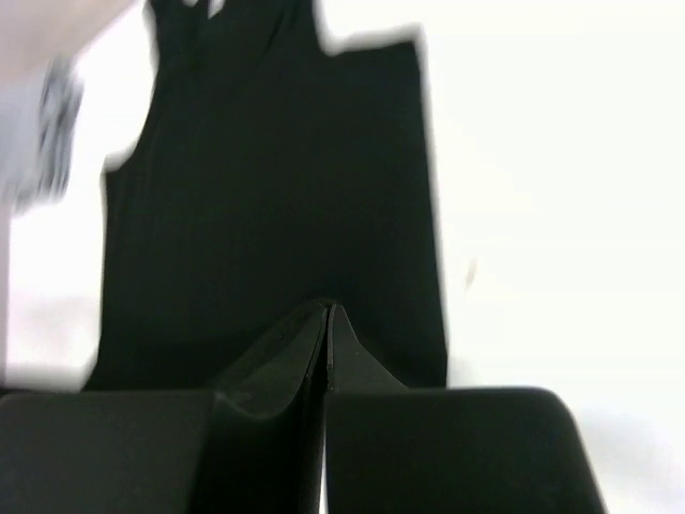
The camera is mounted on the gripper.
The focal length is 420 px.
1. Would you say the point at (423, 345) lies more than 690 mm from where the camera is?
no
2. What's the distance to the point at (645, 34) from the camera position?
242 mm, roughly.
3. The point at (359, 300) — depth?
The camera is 320 mm from the point at (359, 300).
